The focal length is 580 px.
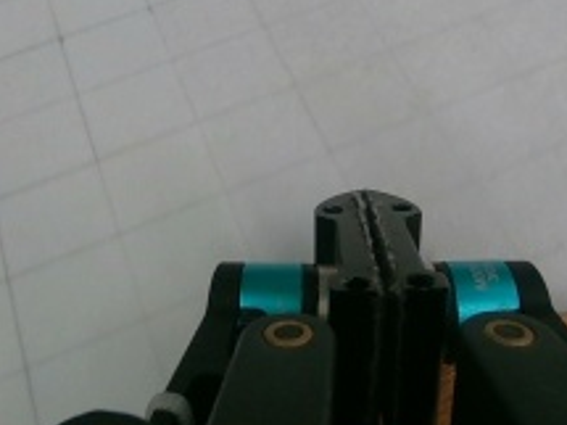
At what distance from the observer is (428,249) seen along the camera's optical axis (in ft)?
0.369

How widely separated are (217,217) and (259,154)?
0.017m

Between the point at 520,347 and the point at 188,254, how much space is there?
7.2 centimetres

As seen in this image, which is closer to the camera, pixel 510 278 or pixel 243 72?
pixel 510 278

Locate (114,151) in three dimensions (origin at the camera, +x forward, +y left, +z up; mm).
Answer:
(130, 38, 13)

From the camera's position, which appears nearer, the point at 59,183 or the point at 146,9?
the point at 59,183

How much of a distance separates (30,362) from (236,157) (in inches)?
2.28

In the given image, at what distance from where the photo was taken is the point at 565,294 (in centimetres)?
10.6

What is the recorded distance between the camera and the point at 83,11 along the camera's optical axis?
0.150 meters

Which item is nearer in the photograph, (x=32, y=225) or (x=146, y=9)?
(x=32, y=225)

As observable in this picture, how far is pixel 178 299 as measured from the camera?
4.45 inches

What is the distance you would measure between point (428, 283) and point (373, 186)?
0.166 ft

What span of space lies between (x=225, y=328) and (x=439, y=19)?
3.91 inches

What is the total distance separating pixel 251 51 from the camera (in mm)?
139

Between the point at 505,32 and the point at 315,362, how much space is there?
107 mm

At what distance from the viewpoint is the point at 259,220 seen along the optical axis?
0.390ft

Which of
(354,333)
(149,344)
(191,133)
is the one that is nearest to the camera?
(354,333)

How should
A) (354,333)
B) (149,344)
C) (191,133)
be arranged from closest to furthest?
(354,333) → (149,344) → (191,133)

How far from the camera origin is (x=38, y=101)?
0.138m

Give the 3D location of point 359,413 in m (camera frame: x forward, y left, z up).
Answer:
(0.074, -0.010, -0.026)

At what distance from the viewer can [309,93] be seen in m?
0.132

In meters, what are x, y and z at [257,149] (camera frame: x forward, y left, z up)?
(0.127, 0.006, 0.014)

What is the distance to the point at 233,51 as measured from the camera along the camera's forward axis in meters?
0.140
